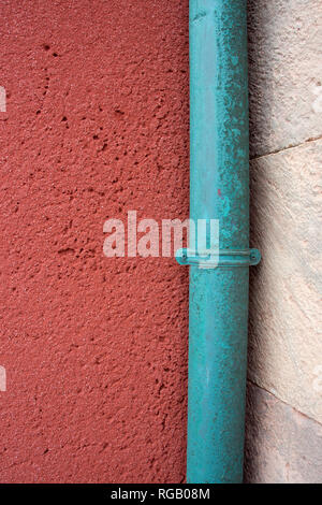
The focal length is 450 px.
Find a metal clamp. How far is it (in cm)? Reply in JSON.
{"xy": [218, 258], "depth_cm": 74.8}
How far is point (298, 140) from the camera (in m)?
0.72
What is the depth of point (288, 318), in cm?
74.4
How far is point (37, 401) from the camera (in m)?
0.83
